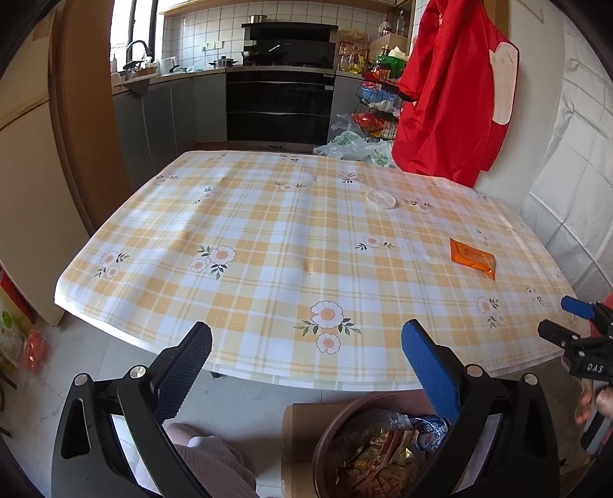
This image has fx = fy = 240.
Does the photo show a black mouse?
no

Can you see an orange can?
no

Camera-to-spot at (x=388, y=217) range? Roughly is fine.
about 0.44 meters

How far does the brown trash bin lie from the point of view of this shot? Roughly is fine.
about 0.25 meters

